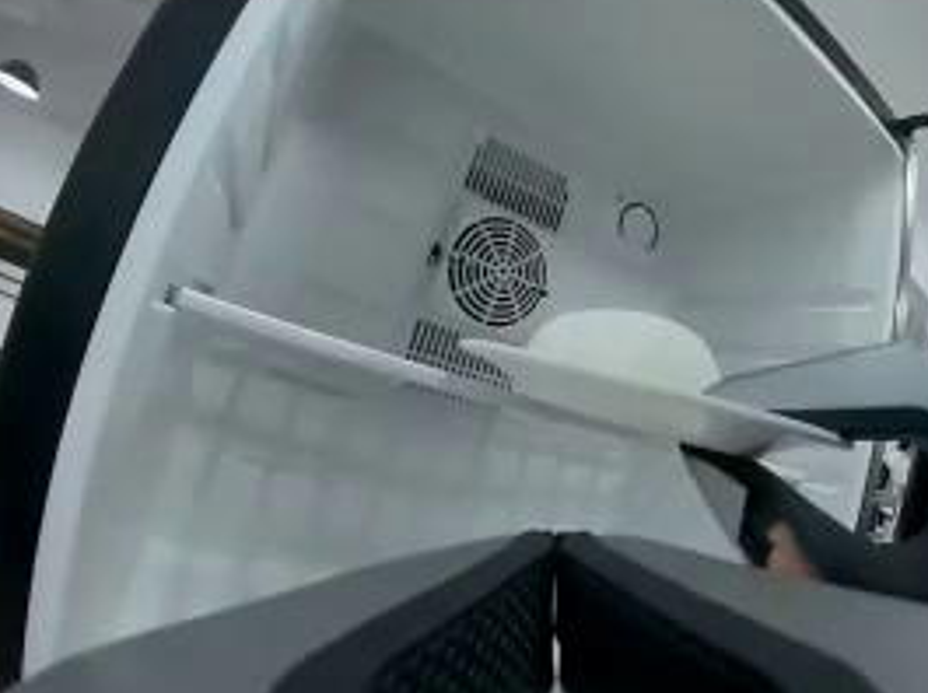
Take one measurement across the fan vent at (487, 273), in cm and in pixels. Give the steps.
Actual size ≈ 7.3 cm
Endpoints: (449, 273), (544, 273)
Apparent size = 544 - 449 = 95 px
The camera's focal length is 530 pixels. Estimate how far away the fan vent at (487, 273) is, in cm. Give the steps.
Distance = focal length * actual size / apparent size = 530 * 7.3 / 95 = 40.7 cm
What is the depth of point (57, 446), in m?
0.097
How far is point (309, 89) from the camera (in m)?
0.316
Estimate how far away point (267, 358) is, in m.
0.304
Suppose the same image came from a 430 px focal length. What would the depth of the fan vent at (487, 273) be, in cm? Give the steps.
Distance = focal length * actual size / apparent size = 430 * 7.3 / 95 = 33.0 cm
